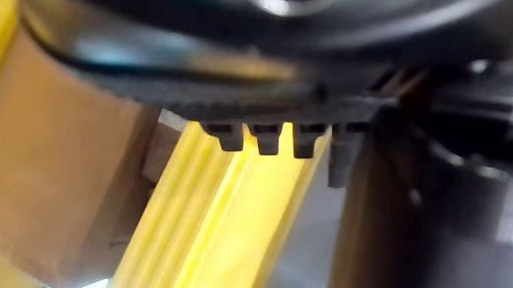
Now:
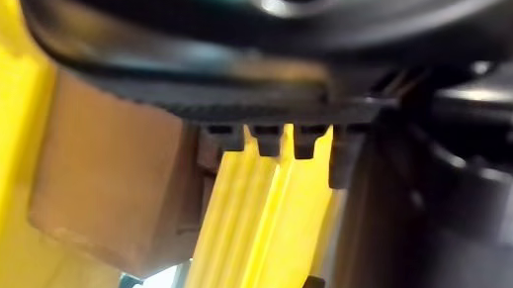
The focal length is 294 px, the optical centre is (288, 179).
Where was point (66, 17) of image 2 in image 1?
moved
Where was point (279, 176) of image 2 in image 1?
[214, 212]
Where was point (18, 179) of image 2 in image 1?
out of view
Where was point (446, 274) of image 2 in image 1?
on the gripper
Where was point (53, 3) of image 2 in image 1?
on the gripper
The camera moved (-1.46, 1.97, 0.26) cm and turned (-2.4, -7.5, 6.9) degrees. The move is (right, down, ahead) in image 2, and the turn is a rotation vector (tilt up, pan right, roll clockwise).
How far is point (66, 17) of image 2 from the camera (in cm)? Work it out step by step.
Same point in image 1: it moved, so can't triangulate
Depth ≈ 4.3 cm
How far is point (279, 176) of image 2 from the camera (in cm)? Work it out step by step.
Same point in image 1: (214, 212)
Lens distortion: small
With the camera's turn undone = (214, 212) rotated by (2.4, 7.5, -6.9) degrees = (258, 205)
Shift in y = 205 - 176 = 29 px
Pixels from centre = 205 - 179 = 26 px
Depth = (focal length * move down - pixels from centre * move ahead) / shift = (294 * 1.97 - 26 * 0.26) / 29 = (579.18 - 6.76) / 29 = 572.42 / 29 = 19.7 cm
